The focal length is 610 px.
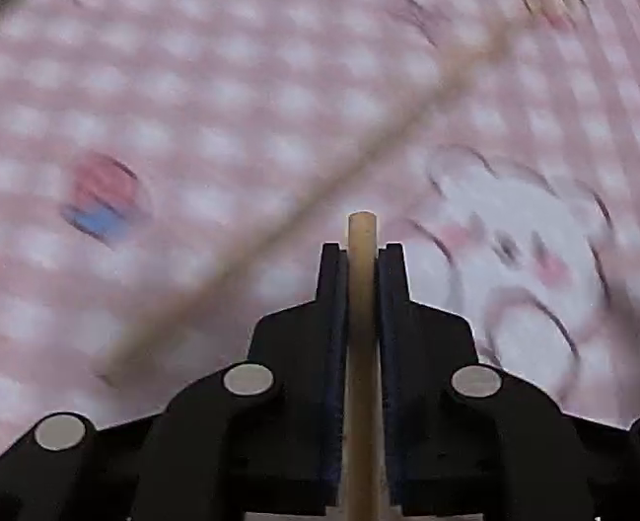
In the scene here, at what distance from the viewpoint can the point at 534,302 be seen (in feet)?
0.602

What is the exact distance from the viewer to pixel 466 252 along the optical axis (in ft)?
0.626

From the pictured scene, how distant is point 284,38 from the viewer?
0.756 ft

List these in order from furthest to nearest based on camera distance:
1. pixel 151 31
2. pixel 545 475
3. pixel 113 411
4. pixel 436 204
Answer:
pixel 151 31 > pixel 436 204 > pixel 113 411 > pixel 545 475

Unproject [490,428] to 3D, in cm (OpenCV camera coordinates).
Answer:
(2.2, 2.3, 7.7)

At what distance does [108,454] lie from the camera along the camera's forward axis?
0.258ft

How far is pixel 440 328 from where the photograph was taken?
0.097m

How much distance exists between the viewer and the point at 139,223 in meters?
0.184

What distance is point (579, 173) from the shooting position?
21.1 centimetres

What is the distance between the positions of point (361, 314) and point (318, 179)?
88 mm

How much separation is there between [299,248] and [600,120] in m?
0.136

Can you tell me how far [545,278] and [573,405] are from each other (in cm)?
4.3

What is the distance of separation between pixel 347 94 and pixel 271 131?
0.111 feet

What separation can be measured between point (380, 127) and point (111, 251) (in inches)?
4.00

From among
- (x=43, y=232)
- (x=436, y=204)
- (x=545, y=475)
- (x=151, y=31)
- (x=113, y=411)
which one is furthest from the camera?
(x=151, y=31)

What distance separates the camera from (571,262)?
0.191 metres

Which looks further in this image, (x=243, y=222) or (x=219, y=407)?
(x=243, y=222)

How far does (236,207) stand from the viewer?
7.52 inches

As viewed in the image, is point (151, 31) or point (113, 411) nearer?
point (113, 411)

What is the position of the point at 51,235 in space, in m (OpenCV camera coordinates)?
(-0.083, -0.004, 0.178)

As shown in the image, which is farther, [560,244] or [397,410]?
[560,244]

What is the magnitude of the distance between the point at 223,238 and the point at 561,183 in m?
0.120

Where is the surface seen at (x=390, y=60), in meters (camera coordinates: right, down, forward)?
(0.027, -0.078, 0.230)
